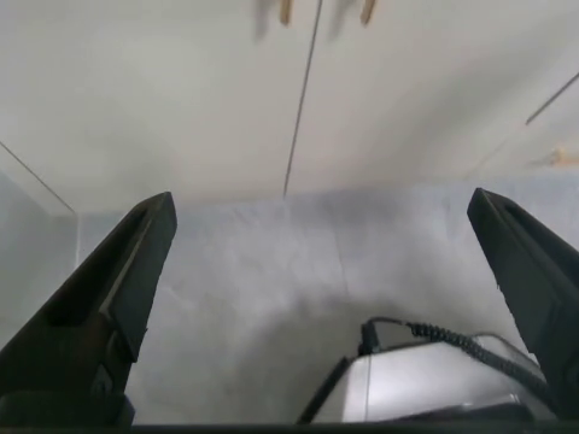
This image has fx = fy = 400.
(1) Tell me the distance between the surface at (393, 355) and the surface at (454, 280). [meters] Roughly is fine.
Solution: around 0.42m
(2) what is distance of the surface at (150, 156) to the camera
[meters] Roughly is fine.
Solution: around 0.56m
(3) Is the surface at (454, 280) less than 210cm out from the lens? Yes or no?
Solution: yes
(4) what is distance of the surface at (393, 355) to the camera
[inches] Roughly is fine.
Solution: around 22in
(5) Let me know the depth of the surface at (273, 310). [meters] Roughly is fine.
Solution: around 0.82m
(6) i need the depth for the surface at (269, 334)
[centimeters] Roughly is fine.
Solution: around 80cm
